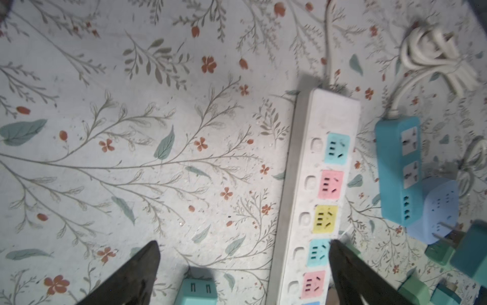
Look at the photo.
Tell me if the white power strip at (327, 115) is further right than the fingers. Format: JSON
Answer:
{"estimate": true}
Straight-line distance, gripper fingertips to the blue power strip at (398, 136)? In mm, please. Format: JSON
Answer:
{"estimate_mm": 274}
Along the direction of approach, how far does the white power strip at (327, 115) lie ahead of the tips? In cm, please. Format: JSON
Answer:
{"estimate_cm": 13}
